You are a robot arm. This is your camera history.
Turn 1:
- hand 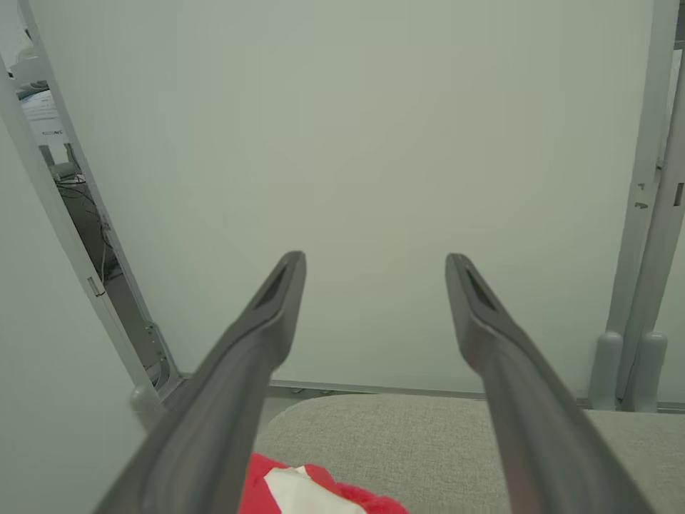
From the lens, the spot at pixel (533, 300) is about 0.58 m away.
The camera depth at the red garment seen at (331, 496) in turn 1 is 0.22 m.
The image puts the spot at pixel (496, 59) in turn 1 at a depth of 0.45 m.
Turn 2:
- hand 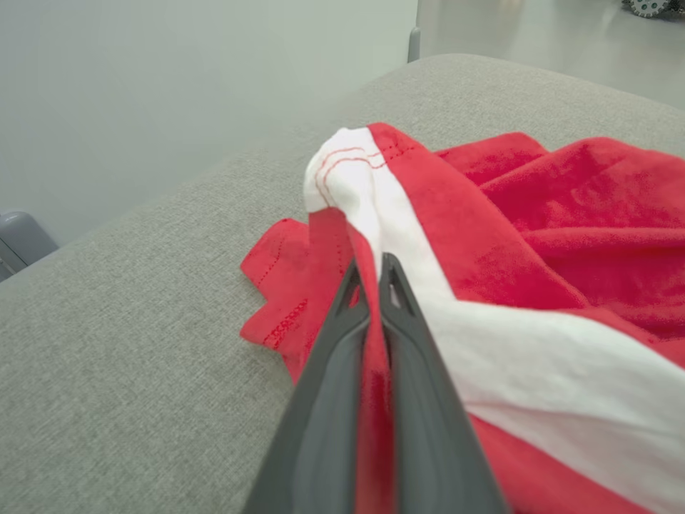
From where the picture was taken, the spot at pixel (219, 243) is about 0.21 m away.
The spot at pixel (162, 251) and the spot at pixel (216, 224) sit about 0.03 m from each other.
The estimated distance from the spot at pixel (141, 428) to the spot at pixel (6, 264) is 0.49 m.
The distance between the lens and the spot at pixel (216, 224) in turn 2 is 0.23 m.
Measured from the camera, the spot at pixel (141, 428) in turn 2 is 0.14 m away.
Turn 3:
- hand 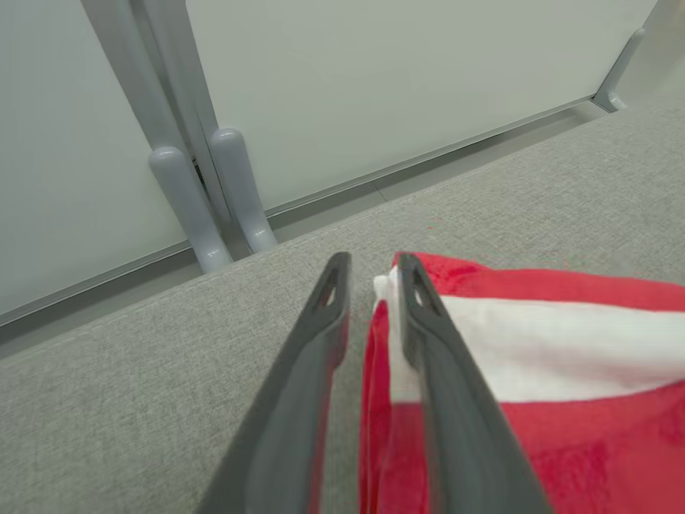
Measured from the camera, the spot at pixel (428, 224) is 0.19 m away.
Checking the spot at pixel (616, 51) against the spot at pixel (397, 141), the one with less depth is the spot at pixel (397, 141).
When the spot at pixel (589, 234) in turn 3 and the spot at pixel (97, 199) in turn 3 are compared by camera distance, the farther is the spot at pixel (97, 199) in turn 3.
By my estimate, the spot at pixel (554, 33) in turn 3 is 0.54 m from the camera.
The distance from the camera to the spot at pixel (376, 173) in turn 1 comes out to 0.56 m.
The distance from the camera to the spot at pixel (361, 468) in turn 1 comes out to 0.32 m.
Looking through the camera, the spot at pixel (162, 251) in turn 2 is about 0.21 m away.
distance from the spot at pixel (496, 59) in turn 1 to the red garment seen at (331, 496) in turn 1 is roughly 0.52 m
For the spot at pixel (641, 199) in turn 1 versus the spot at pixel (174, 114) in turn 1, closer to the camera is the spot at pixel (641, 199) in turn 1.
